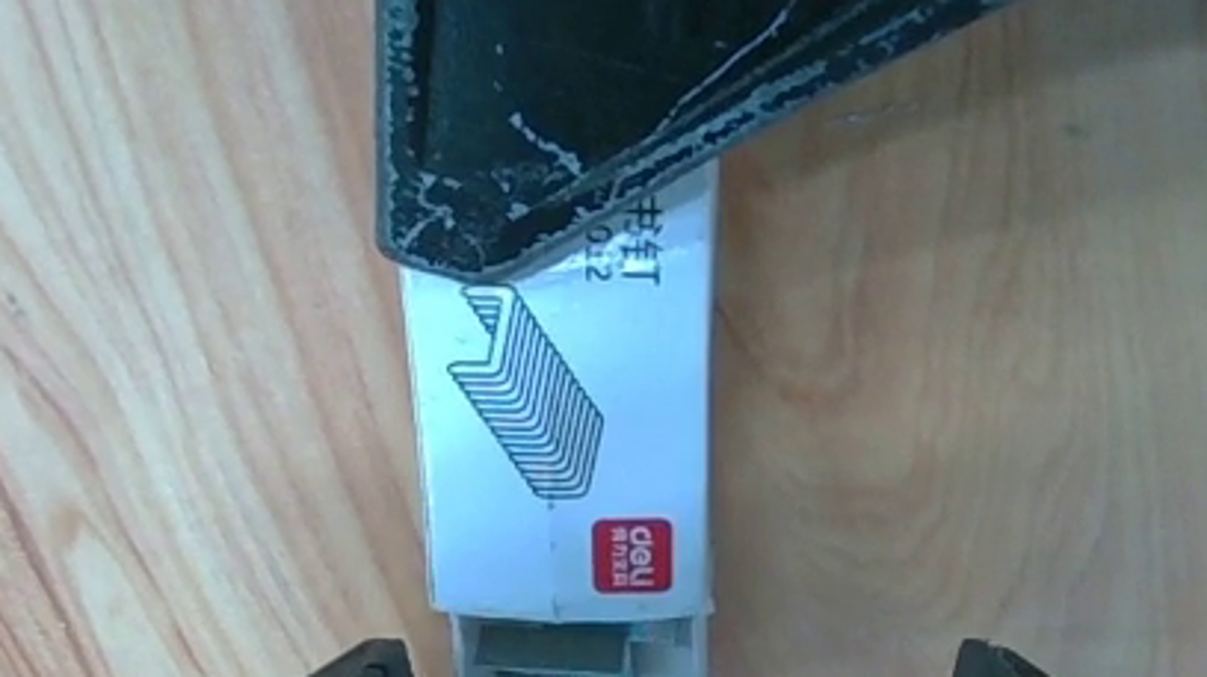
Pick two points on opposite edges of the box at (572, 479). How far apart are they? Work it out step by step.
Real size ~ 2.9 cm
Opposite edges: (422, 478), (706, 480)
Apparent size = sqrt((706 - 422)**2 + (480 - 478)**2) = 284 px
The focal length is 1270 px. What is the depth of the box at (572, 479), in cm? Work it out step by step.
Depth = focal length * real size / apparent size = 1270 * 2.9 / 284 = 13.0 cm
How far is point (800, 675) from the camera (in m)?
0.162
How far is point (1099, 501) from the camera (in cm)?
15.1
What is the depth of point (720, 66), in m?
0.101
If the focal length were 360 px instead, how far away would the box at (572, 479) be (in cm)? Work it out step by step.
Depth = focal length * real size / apparent size = 360 * 2.9 / 284 = 3.7 cm
